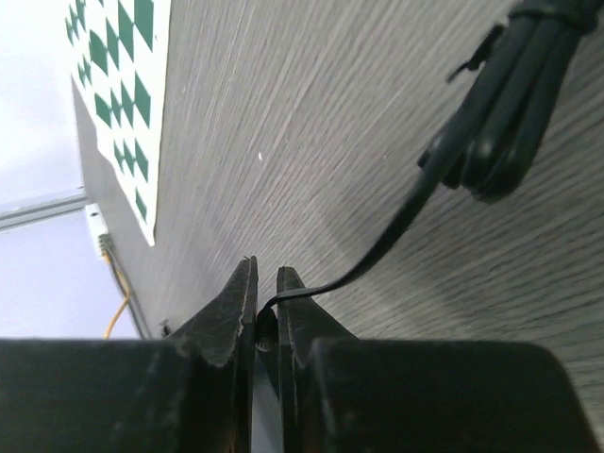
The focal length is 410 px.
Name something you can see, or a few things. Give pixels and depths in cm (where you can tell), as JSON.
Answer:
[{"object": "thin black cord", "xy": [375, 250]}, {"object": "worktop", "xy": [346, 123], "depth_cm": 14.2}]

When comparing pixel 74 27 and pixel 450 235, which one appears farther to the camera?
pixel 74 27

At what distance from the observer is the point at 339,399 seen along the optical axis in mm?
32

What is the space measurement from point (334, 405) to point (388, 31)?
113 mm

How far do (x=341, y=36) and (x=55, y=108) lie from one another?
0.696 m

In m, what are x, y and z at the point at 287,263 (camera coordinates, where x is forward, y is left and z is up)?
(0.207, 0.008, -0.019)

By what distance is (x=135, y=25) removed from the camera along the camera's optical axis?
28.7 centimetres

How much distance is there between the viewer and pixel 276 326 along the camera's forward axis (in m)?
0.112

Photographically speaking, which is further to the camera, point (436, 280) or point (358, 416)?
point (436, 280)

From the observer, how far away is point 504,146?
0.228 ft

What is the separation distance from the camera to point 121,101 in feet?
1.254

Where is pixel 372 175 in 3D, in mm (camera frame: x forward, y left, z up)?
(140, -24, 17)

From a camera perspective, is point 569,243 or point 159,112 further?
point 159,112

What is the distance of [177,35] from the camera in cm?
23.5

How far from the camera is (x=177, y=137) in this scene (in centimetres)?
28.6

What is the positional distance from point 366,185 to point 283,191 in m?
0.055

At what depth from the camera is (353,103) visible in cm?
13.7

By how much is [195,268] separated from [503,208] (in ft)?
0.917
